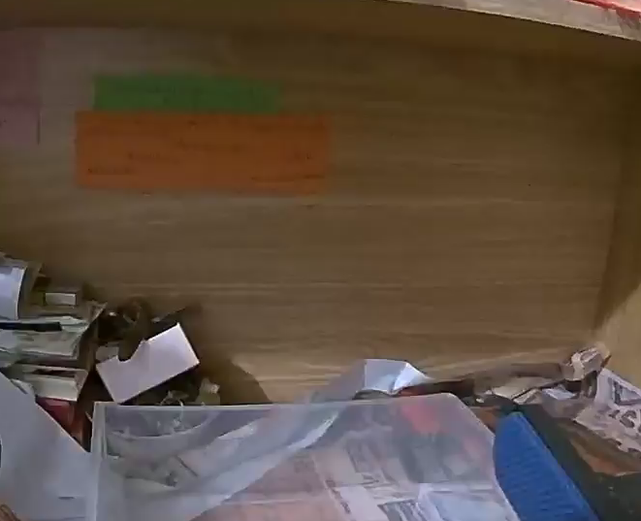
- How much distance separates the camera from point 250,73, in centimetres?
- It's about 45.1 cm away.
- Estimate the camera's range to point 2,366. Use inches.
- Roughly 13.4 in.
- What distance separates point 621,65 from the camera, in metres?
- It's about 0.464 m away.
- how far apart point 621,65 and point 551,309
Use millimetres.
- Close to 255 mm.
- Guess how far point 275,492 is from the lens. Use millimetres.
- Roughly 408 mm.
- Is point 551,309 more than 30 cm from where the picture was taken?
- yes
